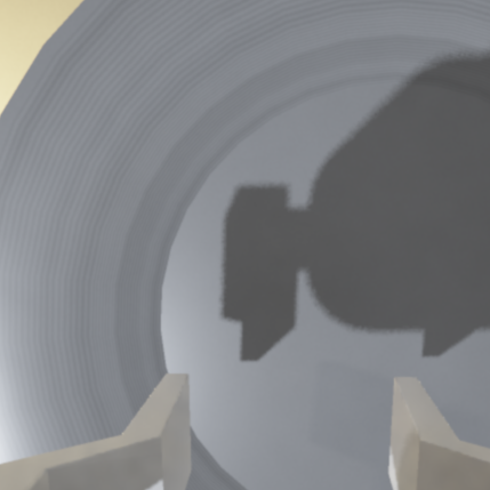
how far is the hand from the plate at pixel <329, 223> at the finger tips
Report lengths in cm. Answer in JSON.
Answer: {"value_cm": 5.5}
how far is the hand from the spot at pixel <383, 367> at the finger tips
Report lengths in cm. Answer in JSON.
Answer: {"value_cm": 4.4}
how far is the hand from the spot at pixel <173, 152> at the finger tips
Report lengths in cm. Answer in JSON.
Answer: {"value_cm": 7.3}
how far is the hand from the spot at pixel <225, 29> at the finger tips
Report lengths in cm. Answer in JSON.
Answer: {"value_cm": 9.5}
